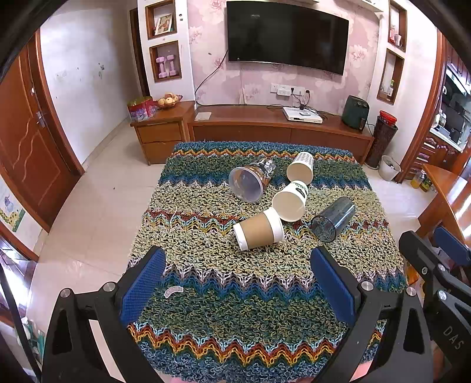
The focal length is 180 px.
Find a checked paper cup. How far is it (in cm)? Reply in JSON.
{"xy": [300, 170], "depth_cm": 43.2}
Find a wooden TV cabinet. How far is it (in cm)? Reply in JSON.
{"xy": [279, 130], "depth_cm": 135.9}
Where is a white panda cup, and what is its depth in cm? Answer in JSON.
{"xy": [289, 201], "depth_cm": 35.4}
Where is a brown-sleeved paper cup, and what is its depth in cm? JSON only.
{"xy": [258, 229], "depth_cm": 31.6}
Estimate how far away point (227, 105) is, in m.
1.608
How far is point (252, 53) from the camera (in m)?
1.170
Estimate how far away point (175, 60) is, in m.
1.204
